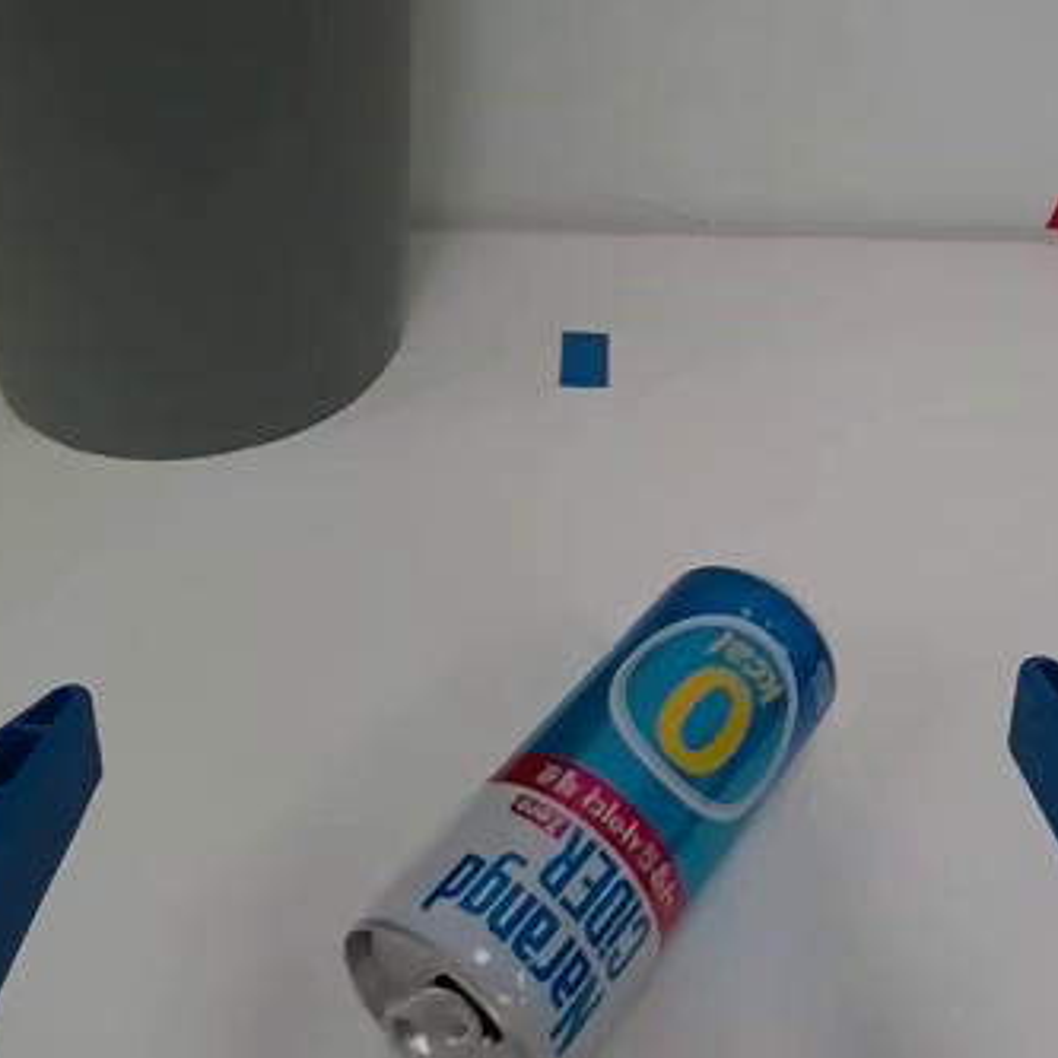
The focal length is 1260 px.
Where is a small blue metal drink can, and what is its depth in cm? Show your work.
Position in the image: (598, 837)
Opposite edges: (514, 755), (685, 907)
Size in pixels = √((685 - 514)² + (907 - 755)²) = 229 px
Physical size ≈ 4.9 cm
Depth = focal length × physical size / size in pixels = 1260 × 4.9 / 229 = 27.0 cm
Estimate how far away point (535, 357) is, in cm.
49.6
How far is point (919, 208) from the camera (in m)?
0.58
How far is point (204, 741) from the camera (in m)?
0.34
